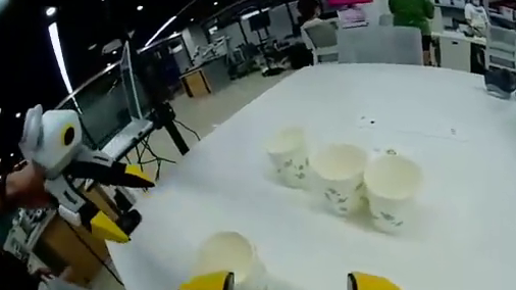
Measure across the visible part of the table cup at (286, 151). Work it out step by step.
Actual size ≈ 10.0 cm
Edge pixels: (283, 129), (291, 186)
Size in the image = √((291 - 283)² + (186 - 129)²) = 58 px
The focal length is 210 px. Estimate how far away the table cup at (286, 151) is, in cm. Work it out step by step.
Distance from the camera = focal length · actual size / size in the image = 210 · 10.0 / 58 = 36.2 cm
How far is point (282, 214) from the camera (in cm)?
33.8
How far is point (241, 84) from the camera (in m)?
4.171
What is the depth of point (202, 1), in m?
3.688
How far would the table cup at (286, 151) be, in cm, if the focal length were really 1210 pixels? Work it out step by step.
Distance from the camera = focal length · actual size / size in the image = 1210 · 10.0 / 58 = 208.6 cm
